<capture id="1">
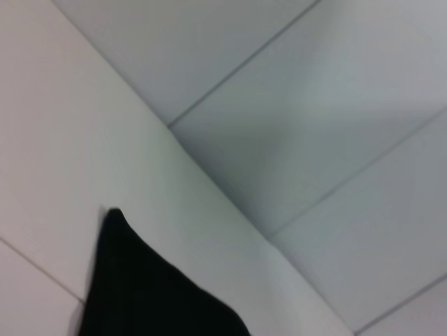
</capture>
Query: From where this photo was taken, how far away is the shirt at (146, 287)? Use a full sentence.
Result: The shirt at (146, 287) lies at roughly 410 mm from the camera.
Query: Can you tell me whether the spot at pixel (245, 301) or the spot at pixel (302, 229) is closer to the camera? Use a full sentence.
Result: In this photo, of the spot at pixel (245, 301) and the spot at pixel (302, 229), the one closer to the camera is the spot at pixel (245, 301).
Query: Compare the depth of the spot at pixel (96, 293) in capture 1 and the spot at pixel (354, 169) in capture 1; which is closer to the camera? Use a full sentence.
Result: Out of the spot at pixel (96, 293) in capture 1 and the spot at pixel (354, 169) in capture 1, closest to the camera is the spot at pixel (96, 293) in capture 1.
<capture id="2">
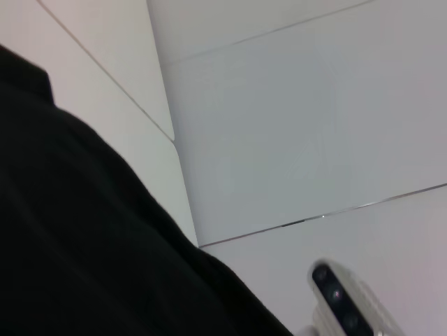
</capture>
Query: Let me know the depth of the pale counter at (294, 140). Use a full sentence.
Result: The estimated depth of the pale counter at (294, 140) from the camera is 810 mm.
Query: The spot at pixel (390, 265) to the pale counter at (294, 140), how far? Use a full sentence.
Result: Measured point to point, the spot at pixel (390, 265) and the pale counter at (294, 140) are 277 mm apart.
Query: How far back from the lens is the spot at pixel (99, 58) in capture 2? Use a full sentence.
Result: Seen from the camera, the spot at pixel (99, 58) in capture 2 lies at a depth of 511 mm.
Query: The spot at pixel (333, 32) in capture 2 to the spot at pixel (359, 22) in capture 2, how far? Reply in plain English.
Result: Straight-line distance, the spot at pixel (333, 32) in capture 2 to the spot at pixel (359, 22) in capture 2: 51 mm.
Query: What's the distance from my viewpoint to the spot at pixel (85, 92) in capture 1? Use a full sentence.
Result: The camera sees the spot at pixel (85, 92) in capture 1 at a depth of 616 mm.
